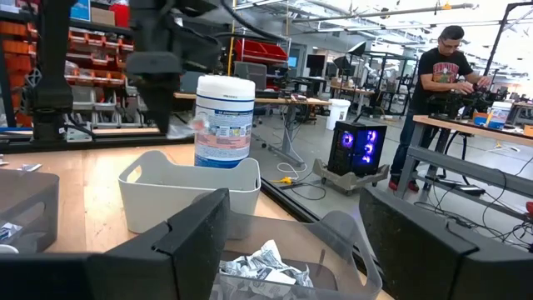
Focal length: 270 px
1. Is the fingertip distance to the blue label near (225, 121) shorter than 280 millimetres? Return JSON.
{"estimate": false}
